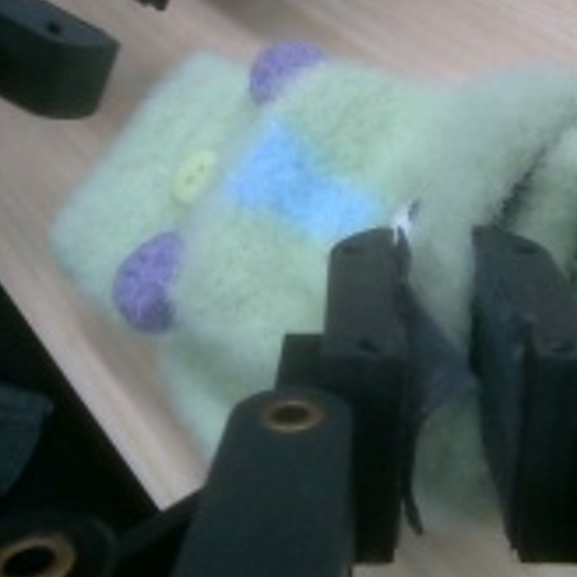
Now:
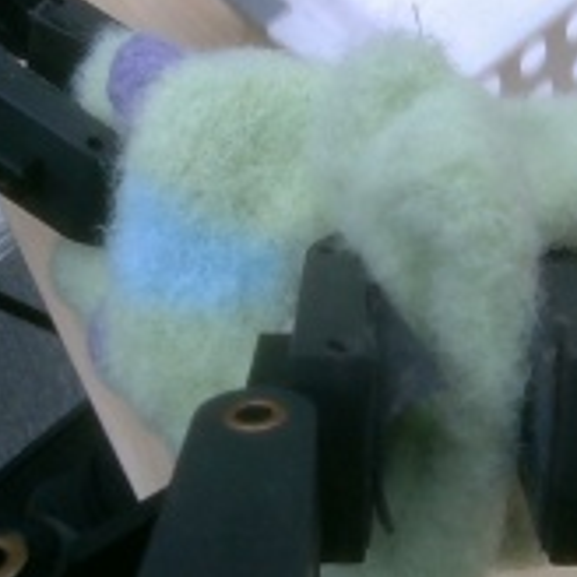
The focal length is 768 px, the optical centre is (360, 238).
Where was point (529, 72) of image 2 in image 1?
out of view
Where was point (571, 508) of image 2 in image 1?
on the gripper
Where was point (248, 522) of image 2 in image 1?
on the gripper
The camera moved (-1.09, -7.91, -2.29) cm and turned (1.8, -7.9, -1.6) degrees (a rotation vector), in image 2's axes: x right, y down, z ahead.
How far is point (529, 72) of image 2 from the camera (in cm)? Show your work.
Same point in image 1: out of view, so can't triangulate
Estimated depth ≈ 19.1 cm
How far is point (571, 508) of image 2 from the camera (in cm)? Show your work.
Same point in image 1: it moves with the camera, so can't triangulate
Estimated depth ≈ 7.5 cm
